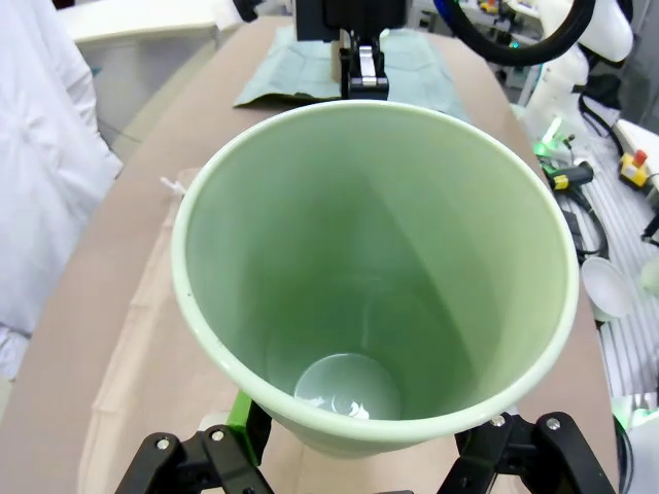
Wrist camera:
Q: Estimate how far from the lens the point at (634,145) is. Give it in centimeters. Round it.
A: 81 centimeters
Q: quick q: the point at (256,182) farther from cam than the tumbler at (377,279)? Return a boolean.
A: False
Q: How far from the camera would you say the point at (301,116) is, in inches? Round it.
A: 4 inches
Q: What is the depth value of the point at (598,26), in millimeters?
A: 526 millimeters
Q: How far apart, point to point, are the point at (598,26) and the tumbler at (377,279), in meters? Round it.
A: 0.81 meters
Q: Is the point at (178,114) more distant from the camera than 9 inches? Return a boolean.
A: True
